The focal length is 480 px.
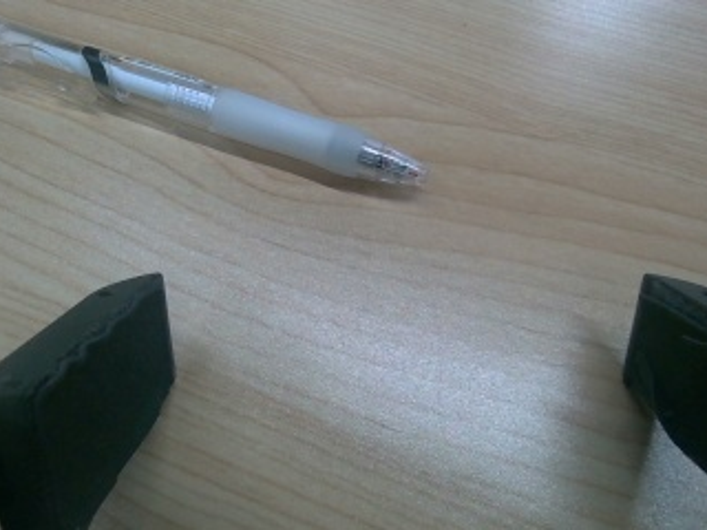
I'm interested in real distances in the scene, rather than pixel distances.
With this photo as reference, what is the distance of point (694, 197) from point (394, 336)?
83mm

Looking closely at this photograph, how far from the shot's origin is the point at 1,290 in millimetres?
107

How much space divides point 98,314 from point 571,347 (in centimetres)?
8.9

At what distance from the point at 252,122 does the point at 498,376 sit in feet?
0.267

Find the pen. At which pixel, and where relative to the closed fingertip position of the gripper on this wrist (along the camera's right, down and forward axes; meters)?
(186, 104), offset (-0.051, -0.047, 0.009)

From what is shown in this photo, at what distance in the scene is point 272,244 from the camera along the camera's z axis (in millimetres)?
112

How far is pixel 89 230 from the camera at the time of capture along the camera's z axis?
0.373 feet

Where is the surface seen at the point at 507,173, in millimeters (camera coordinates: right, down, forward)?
(38, -23, 120)

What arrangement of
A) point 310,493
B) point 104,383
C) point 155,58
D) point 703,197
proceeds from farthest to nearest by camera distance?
point 155,58 > point 703,197 > point 310,493 > point 104,383

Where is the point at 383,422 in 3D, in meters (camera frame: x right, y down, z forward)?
(0.006, 0.031, 0.094)

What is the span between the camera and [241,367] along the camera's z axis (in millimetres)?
99

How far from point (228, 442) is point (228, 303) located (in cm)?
2.9

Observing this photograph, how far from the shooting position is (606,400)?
96 mm

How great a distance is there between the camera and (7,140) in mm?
126

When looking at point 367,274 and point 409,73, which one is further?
point 409,73

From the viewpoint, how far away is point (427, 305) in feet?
0.344

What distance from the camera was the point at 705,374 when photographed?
0.069 metres

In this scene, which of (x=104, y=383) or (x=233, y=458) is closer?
(x=104, y=383)
